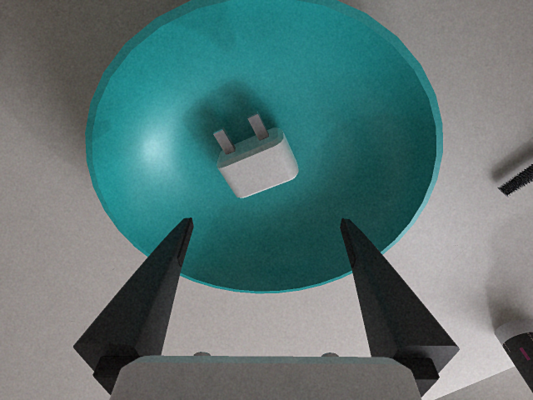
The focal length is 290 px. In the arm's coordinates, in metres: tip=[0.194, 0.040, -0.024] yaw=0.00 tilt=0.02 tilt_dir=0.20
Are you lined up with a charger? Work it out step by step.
Charger: at (256, 159)
Where the gripper would land: (266, 182)
Error right in the picture ≈ -0.006 m
Error up in the picture ≈ 0.016 m
Picture right, in the arm's axes = (cos(yaw), sin(yaw)) = (cos(0.00), sin(0.00)) = (1.000, 0.000)
Picture up, in the arm's axes = (-sin(yaw), cos(yaw)) = (0.000, 1.000)
Move = error right * picture right + error up * picture up = -0.006 * (1.000, 0.000) + 0.016 * (0.000, 1.000) = (-0.006, 0.016) m
Target = tip + move = (0.194, 0.040) + (-0.006, 0.016) = (0.188, 0.056) m
Length of the move = sqrt((-0.006)^2 + 0.016^2) = 0.017 m
Lined up (within 0.02 m)? 0.017 < 0.02, so yes
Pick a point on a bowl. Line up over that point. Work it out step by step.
Bowl: at (298, 87)
Where the gripper would land: (266, 182)
Error right in the picture ≈ 0.018 m
Error up in the picture ≈ 0.050 m
Picture right, in the arm's axes = (cos(yaw), sin(yaw)) = (cos(0.00), sin(0.00)) = (1.000, 0.000)
Picture up, in the arm's axes = (-sin(yaw), cos(yaw)) = (0.000, 1.000)
Move = error right * picture right + error up * picture up = 0.018 * (1.000, 0.000) + 0.050 * (0.000, 1.000) = (0.018, 0.050) m
Target = tip + move = (0.194, 0.040) + (0.018, 0.050) = (0.212, 0.090) m
Length of the move = sqrt(0.018^2 + 0.050^2) = 0.053 m
Lined up already (within 0.02 m)? 0.053 >= 0.02, so no
